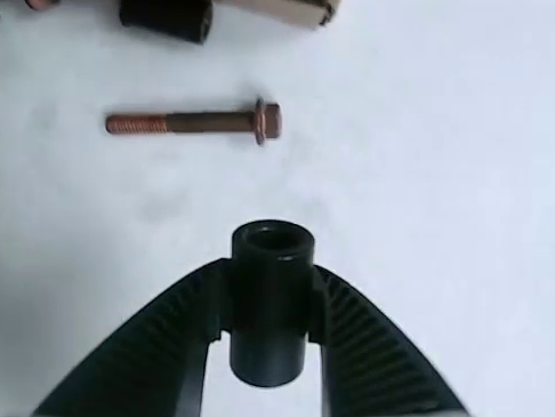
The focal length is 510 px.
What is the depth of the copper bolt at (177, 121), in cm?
21.7
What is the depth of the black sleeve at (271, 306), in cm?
13.2
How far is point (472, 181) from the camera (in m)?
0.231
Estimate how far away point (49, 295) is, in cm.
24.5
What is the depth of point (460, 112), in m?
0.224
